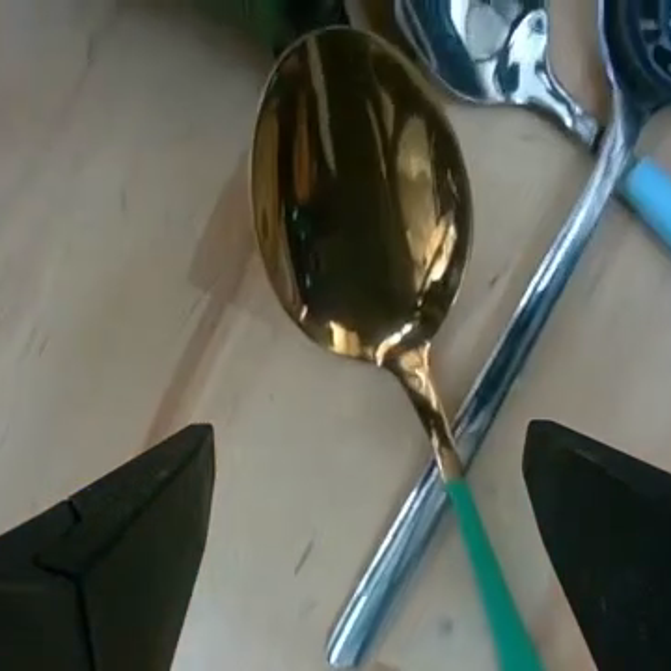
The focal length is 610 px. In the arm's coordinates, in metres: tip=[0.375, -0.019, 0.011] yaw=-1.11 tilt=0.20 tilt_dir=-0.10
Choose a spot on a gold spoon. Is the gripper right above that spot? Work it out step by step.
Gold spoon: at (362, 209)
Where the gripper would land: (350, 408)
Offset right in the picture ≈ -0.001 m
Offset up in the picture ≈ 0.042 m
Picture right, in the arm's axes = (cos(yaw), sin(yaw)) = (cos(-1.11), sin(-1.11)) = (0.445, -0.896)
Picture up, in the arm's axes = (-sin(yaw), cos(yaw)) = (0.896, 0.445)
Move = offset right × picture right + offset up × picture up = -0.001 × (0.445, -0.896) + 0.042 × (0.896, 0.445) = (0.037, 0.020) m
New position = tip + move = (0.375, -0.019) + (0.037, 0.020) = (0.412, 0.001) m
Length of the move = √(0.037² + 0.020²) = 0.042 m
Lined up (within 0.02 m)? 0.042 ≥ 0.02, so no
